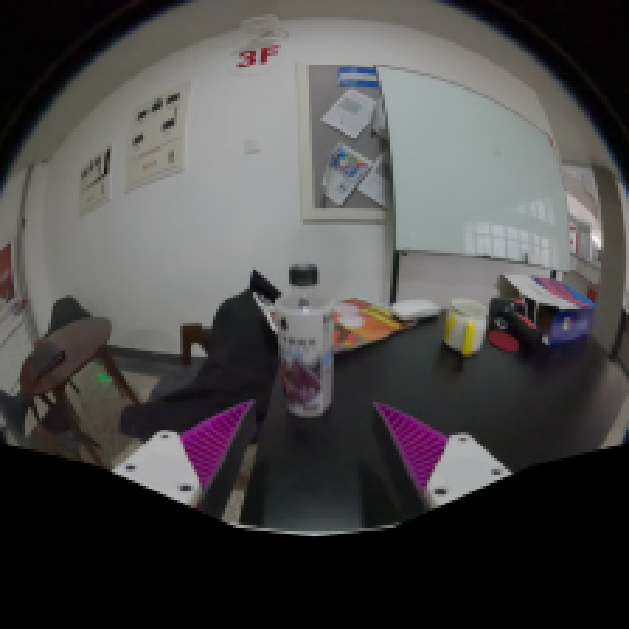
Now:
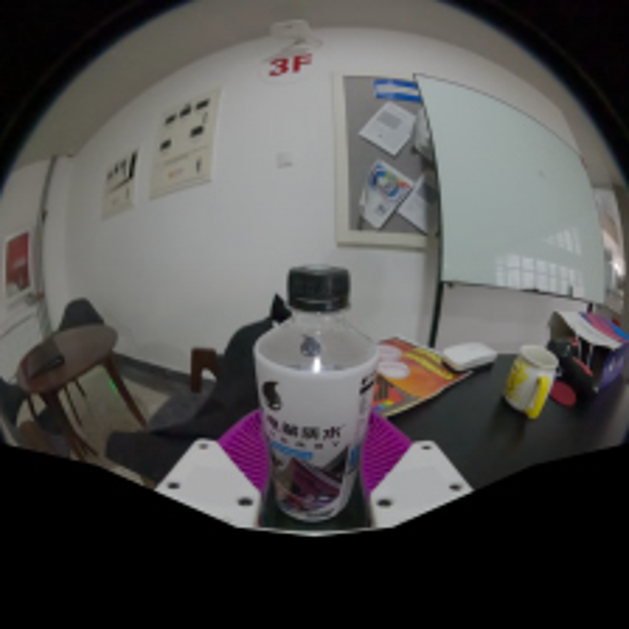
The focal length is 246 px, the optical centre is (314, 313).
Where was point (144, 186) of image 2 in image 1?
[119, 181]
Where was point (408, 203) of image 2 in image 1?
[367, 181]
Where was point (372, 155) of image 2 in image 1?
[333, 139]
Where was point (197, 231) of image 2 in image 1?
[173, 218]
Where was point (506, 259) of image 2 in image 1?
[461, 231]
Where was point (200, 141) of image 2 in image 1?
[172, 134]
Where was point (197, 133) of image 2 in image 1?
[169, 126]
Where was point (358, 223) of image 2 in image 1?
[321, 201]
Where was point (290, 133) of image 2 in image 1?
[257, 121]
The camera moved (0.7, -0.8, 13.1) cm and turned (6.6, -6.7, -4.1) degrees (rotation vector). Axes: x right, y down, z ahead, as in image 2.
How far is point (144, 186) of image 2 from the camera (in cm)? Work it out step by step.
Match in image 1: (119, 181)
Lens distortion: too large to triangulate
Depth by eye: about 124.7 cm
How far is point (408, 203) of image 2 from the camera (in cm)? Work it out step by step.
Match in image 1: (367, 181)
Lens distortion: too large to triangulate
Depth by eye: about 100.5 cm
